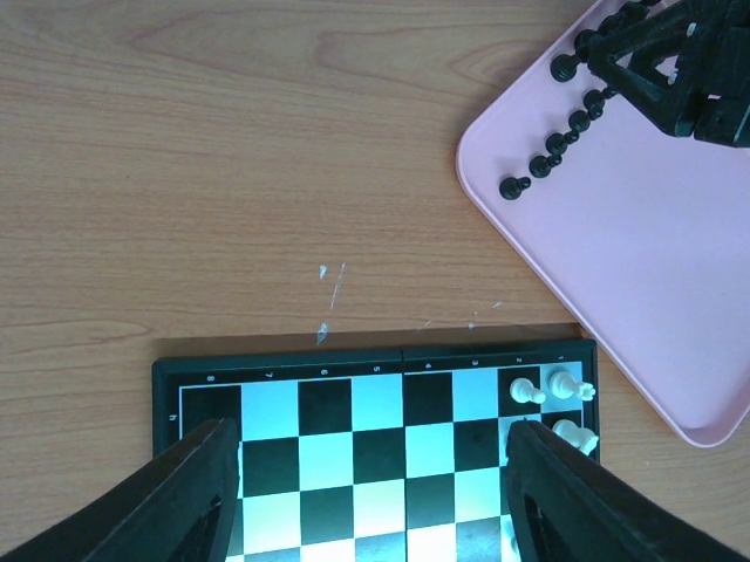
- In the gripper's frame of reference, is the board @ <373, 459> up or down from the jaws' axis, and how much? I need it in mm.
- 139 mm down.
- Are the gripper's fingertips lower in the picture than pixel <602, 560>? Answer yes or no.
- No.
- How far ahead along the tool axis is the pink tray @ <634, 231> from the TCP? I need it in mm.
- 256 mm.
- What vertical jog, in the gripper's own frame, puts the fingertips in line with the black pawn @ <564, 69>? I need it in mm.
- 74 mm up.
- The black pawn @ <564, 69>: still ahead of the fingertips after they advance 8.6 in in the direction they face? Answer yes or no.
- Yes.
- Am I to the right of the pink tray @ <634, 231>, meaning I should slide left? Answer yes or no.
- No.
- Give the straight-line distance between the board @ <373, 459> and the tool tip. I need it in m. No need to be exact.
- 0.19 m.
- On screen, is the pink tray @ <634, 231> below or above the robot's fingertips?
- Above.
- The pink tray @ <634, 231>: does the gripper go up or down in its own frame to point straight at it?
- Down.
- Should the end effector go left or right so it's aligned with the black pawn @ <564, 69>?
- Right.
